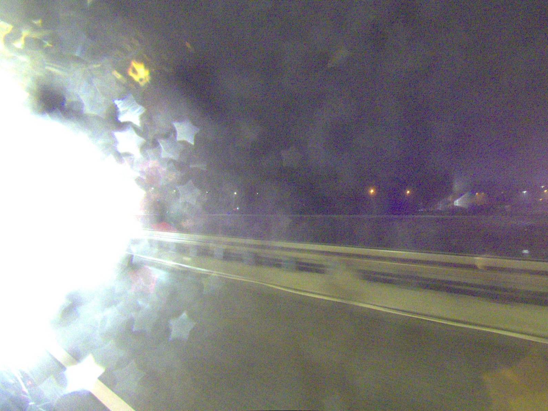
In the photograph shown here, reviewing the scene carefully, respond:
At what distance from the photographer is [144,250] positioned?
41.2 feet

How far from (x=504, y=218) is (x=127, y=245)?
13.2 metres

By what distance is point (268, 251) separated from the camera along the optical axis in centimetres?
763

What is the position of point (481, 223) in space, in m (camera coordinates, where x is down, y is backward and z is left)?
(0.38, -7.21, -4.46)

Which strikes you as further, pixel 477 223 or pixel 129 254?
pixel 129 254

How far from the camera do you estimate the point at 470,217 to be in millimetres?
7350

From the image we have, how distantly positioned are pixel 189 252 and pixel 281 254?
4.98 m

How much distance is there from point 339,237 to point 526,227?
4.50 meters

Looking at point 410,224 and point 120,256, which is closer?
point 410,224

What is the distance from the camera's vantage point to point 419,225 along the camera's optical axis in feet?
26.8

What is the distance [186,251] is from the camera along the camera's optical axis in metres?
11.8

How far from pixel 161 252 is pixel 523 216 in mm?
10357

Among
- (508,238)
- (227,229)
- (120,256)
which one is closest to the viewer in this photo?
(508,238)

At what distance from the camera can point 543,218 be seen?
21.4 feet

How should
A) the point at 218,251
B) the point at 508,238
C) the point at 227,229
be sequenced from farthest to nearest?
the point at 227,229 → the point at 218,251 → the point at 508,238

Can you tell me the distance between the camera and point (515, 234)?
689 cm

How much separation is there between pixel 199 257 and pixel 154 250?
2.90 meters

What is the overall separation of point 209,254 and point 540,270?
8.46 metres

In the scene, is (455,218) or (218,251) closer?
(455,218)

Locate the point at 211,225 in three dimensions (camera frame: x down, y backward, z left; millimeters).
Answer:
(851, -14783, 2694)

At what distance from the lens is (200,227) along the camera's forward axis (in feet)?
50.4

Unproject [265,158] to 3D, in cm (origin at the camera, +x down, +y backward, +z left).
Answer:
(-33, -247, 6)

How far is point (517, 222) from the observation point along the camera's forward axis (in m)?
6.83
